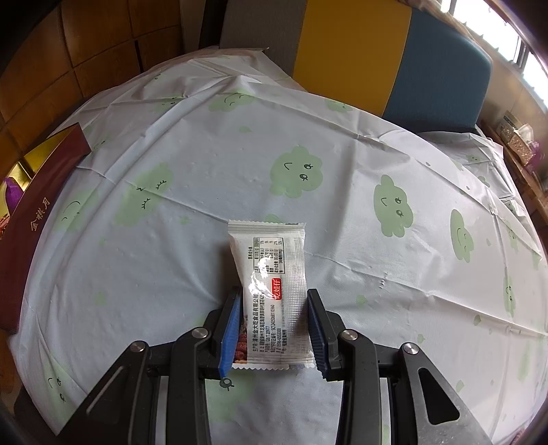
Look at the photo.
**Which is the closer of the two, point (349, 125) or point (334, 86)?**
Point (349, 125).

**What's the z-distance of point (270, 230) from the camera?**
13.2 cm.

**distance point (349, 125) and point (360, 203)**
12.6 cm.

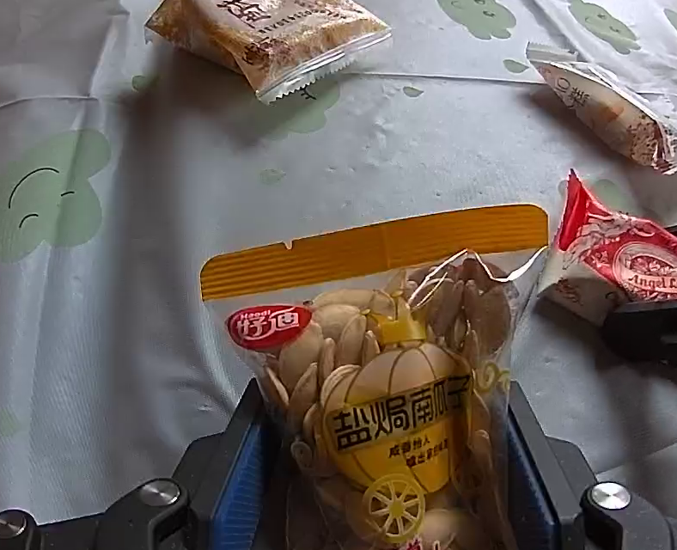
**Which is the closer of the two, point (125, 247) or point (139, 466)?**
Point (139, 466).

**What's the z-distance of point (137, 37) from the camera?**
21.6 cm.

**distance point (25, 284) and point (125, 247)**
3.4 cm.

